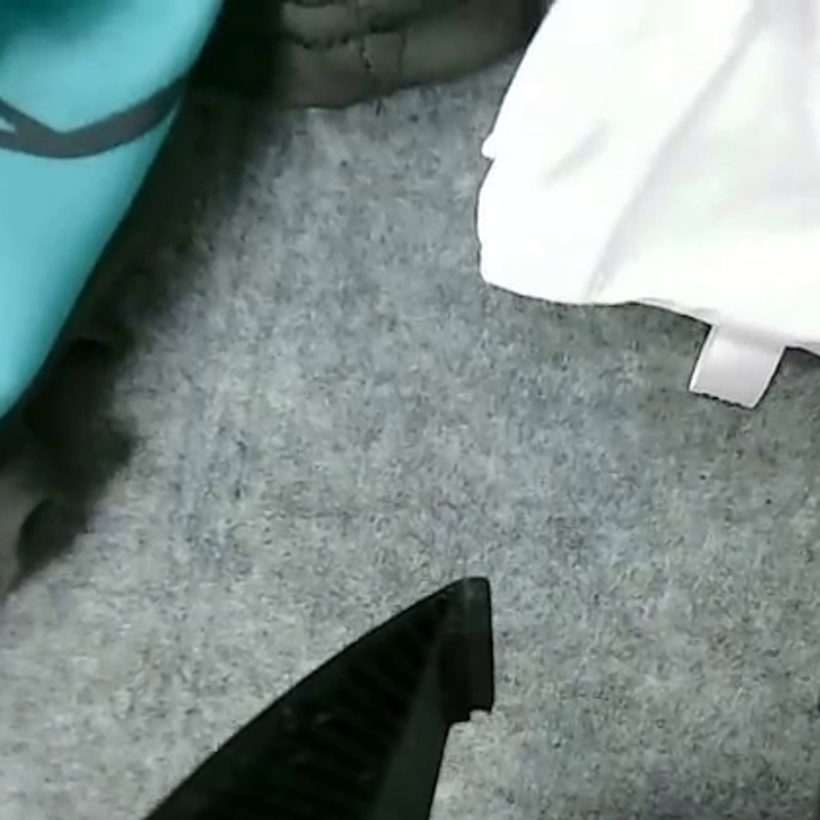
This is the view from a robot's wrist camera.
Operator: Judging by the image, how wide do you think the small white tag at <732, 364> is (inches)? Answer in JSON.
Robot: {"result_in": 0.6}
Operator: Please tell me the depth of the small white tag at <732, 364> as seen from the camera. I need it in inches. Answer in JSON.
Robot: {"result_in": 7.0}
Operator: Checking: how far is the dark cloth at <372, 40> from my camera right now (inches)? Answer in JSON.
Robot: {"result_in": 5.8}
